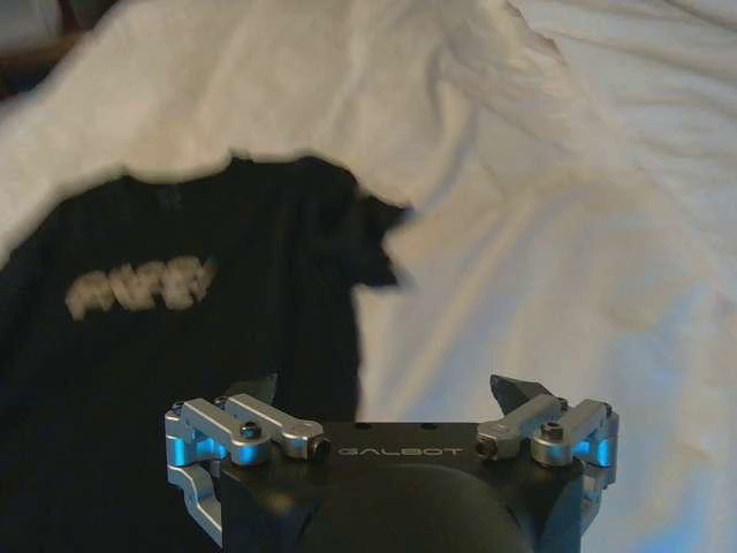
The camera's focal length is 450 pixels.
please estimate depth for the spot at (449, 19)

82.7 centimetres

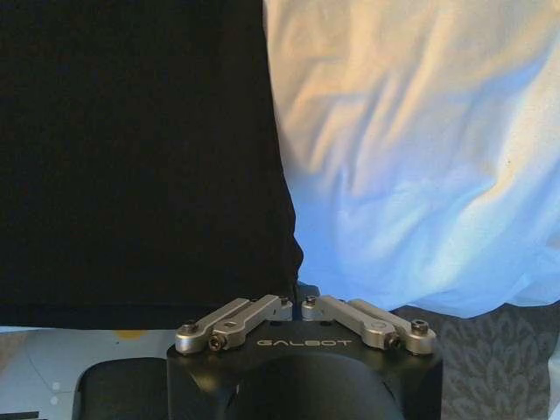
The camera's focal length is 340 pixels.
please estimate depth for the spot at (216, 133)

26.6 centimetres

